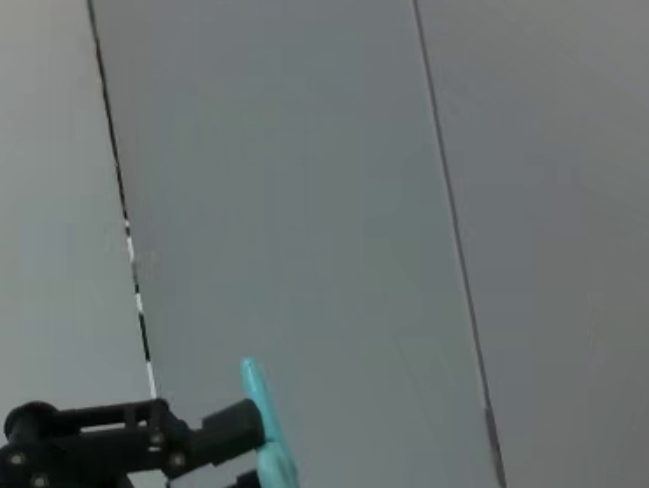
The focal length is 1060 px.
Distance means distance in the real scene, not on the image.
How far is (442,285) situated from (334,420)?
150mm

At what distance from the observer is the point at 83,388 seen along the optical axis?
0.90m

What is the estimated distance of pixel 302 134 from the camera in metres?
0.76

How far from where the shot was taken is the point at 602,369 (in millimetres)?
572

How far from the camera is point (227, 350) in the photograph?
2.797 feet

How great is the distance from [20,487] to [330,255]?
1.472ft

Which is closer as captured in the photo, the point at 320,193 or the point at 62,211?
the point at 320,193

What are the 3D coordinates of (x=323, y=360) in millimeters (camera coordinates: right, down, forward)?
(0, 83, 755)

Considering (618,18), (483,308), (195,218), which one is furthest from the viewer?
(195,218)

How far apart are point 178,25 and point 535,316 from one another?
16.77 inches

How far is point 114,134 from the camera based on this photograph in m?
0.98

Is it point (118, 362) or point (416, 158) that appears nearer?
point (416, 158)

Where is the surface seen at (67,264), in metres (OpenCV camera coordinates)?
(-0.225, 0.017, 0.918)

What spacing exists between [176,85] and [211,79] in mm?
56

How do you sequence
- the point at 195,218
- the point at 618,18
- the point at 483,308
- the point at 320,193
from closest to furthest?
the point at 618,18 < the point at 483,308 < the point at 320,193 < the point at 195,218

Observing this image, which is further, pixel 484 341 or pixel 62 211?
pixel 62 211

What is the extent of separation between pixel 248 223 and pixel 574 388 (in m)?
0.32

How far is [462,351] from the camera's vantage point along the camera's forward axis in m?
0.65

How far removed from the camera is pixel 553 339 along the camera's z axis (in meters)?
0.60

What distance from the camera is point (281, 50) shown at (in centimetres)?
77.2

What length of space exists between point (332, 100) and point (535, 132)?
0.18 metres

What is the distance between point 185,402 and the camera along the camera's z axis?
909 millimetres

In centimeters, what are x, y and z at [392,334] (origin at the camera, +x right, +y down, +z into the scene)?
(4.4, 5.9, 69.7)
